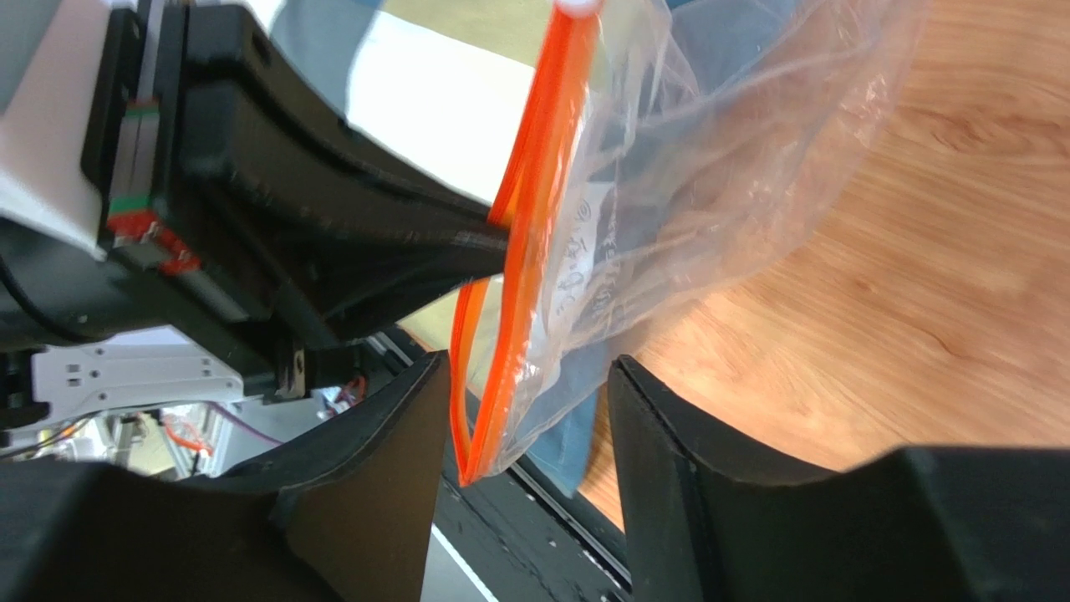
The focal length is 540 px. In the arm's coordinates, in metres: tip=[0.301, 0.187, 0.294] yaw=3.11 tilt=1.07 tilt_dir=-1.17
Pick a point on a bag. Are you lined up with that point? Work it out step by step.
Bag: at (733, 103)
Where the gripper would land if it went straight down: (778, 337)
Offset right in the image ≈ -0.005 m
Offset up in the image ≈ 0.143 m
Image right, in the arm's axes = (cos(yaw), sin(yaw)) = (cos(3.11), sin(3.11)) = (-1.000, 0.032)
Image up, in the arm's axes = (-sin(yaw), cos(yaw)) = (-0.032, -1.000)
Move = offset right × image right + offset up × image up = -0.005 × (-1.000, 0.032) + 0.143 × (-0.032, -1.000) = (0.000, -0.143) m
Target = tip + move = (0.301, 0.187) + (0.000, -0.143) = (0.301, 0.044) m
Distance to move = √(0.000² + (-0.143)²) = 0.143 m
Lined up (within 0.02 m)? 0.143 ≥ 0.02, so no
